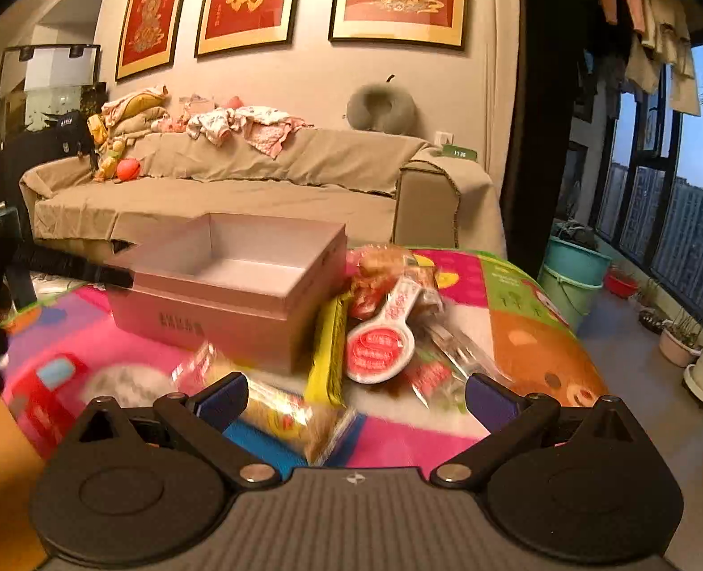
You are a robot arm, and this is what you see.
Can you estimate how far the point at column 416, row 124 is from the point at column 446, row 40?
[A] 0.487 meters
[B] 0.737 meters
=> [A]
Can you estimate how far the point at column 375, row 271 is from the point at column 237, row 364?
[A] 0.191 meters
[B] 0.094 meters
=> [A]
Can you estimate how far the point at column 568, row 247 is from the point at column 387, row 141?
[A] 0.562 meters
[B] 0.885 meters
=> [B]
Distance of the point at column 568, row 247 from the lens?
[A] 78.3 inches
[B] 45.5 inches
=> [B]
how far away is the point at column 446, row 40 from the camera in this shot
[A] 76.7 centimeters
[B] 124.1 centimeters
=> [B]
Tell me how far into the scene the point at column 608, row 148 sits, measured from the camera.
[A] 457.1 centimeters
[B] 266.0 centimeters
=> [B]
